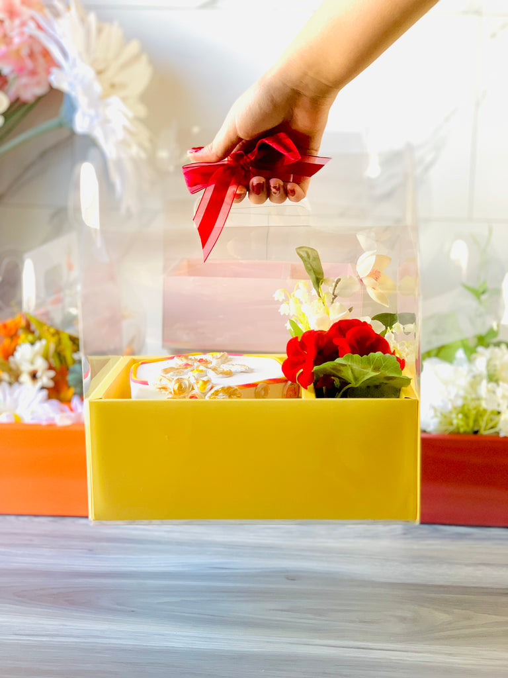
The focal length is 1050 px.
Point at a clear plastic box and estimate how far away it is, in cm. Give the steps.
Location: (247, 318)
Opposite edges: (187, 516), (325, 139)
Apparent size = √((325 − 187)² + (516 − 139)²) = 401 px
True size ≈ 31.8 cm
Depth = focal length × true size / apparent size = 1050 × 31.8 / 401 = 83.3 cm
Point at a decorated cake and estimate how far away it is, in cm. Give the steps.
Location: (210, 377)
Opposite edges: (130, 376), (298, 387)
Apparent size = √((298 − 130)² + (387 − 376)²) = 168 px
True size ≈ 13.0 cm
Depth = focal length × true size / apparent size = 1050 × 13.0 / 168 = 81.2 cm
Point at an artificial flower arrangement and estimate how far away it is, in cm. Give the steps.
Location: (342, 336)
Opposite edges: (297, 248), (375, 396)
Apparent size = √((375 − 297)² + (396 − 248)²) = 167 px
True size ≈ 12.5 cm
Depth = focal length × true size / apparent size = 1050 × 12.5 / 167 = 78.6 cm
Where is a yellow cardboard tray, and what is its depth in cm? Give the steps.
Location: (249, 457)
Opposite edges: (88, 449), (417, 462)
Apparent size = √((417 − 88)² + (462 − 449)²) = 329 px
True size ≈ 23.6 cm
Depth = focal length × true size / apparent size = 1050 × 23.6 / 329 = 75.3 cm
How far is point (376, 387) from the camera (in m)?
0.772
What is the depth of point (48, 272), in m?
1.107
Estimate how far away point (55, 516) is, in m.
1.019
